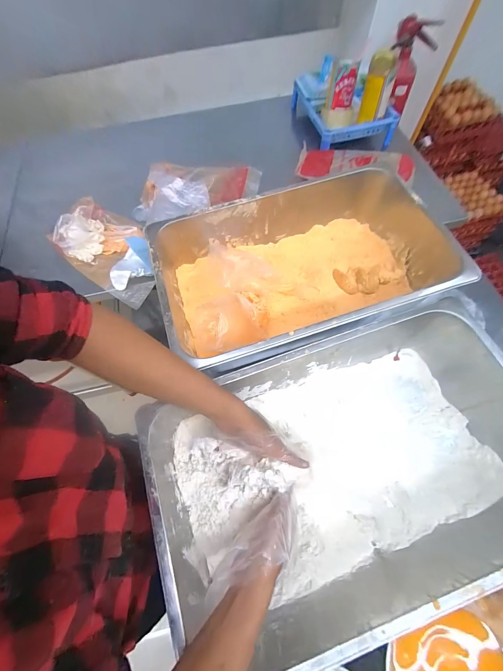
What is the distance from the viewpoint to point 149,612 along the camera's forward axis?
55.9 cm

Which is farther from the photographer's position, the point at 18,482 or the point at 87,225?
the point at 87,225

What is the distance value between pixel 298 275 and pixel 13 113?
1304mm

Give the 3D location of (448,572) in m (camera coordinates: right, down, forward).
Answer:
(0.235, 0.282, 0.329)

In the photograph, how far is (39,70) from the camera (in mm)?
1014

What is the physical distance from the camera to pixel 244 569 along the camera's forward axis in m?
0.316

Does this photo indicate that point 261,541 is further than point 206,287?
No

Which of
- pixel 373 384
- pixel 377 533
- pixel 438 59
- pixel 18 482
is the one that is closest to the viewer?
pixel 18 482

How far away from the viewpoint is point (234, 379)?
1.368 ft

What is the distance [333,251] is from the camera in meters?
0.664

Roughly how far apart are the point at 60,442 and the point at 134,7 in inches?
40.76

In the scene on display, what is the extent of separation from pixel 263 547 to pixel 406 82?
1451 millimetres

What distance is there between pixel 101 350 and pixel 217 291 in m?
0.294

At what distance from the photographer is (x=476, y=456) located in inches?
18.30

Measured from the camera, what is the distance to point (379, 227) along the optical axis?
0.651 metres

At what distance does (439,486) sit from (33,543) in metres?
0.542

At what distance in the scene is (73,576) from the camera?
0.232 meters

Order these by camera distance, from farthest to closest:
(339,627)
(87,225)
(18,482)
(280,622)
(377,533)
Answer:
(87,225) → (377,533) → (280,622) → (339,627) → (18,482)

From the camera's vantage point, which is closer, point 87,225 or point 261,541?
point 261,541

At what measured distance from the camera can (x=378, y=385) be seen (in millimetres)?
537

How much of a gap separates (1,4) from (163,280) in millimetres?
985

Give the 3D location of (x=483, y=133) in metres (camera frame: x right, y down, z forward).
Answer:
(1.044, -0.911, 1.245)

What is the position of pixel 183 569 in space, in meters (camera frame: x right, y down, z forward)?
(-0.083, 0.286, 0.338)
